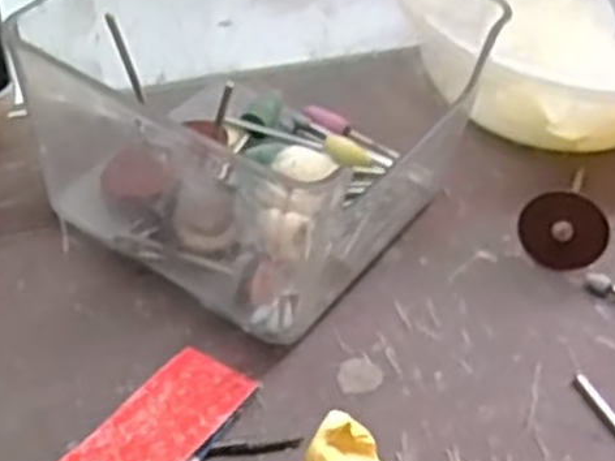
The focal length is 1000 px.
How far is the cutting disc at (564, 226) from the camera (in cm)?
26.9
